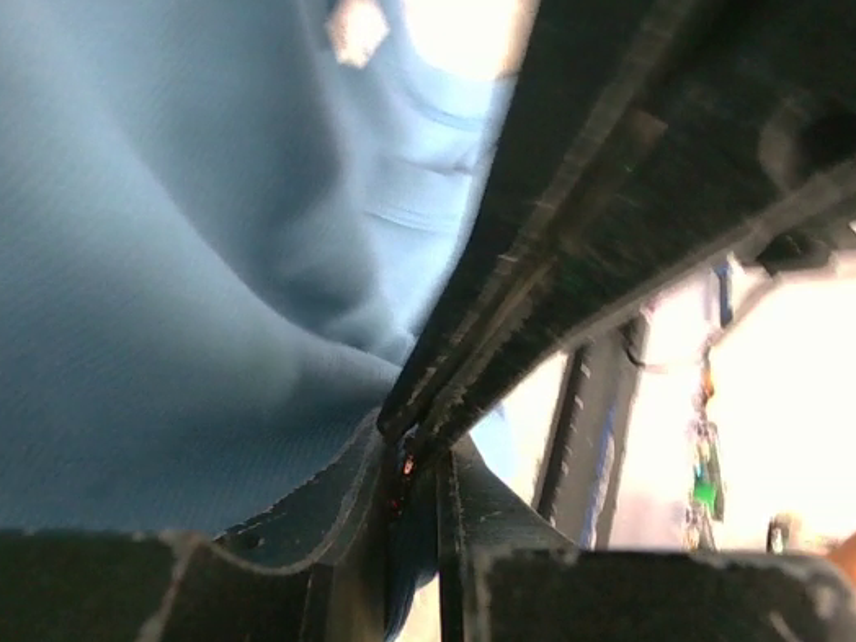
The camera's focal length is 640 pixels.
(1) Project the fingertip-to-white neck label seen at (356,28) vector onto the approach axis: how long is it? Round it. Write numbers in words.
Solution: Nine centimetres
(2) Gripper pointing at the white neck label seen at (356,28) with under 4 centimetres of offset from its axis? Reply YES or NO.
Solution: NO
